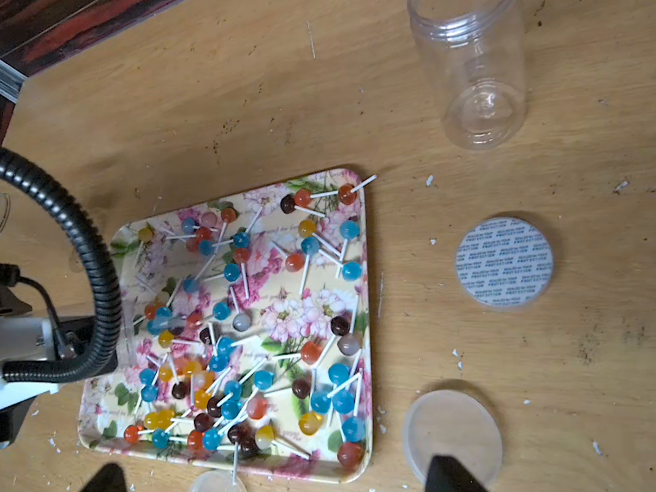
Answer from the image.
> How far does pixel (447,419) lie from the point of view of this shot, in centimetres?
around 26.3 cm
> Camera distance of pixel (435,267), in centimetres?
around 29.7 cm
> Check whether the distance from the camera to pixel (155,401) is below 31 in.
yep
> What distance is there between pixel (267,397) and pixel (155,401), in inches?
around 4.7 in
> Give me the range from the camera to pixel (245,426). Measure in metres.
around 0.309 m
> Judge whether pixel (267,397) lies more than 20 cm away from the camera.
yep
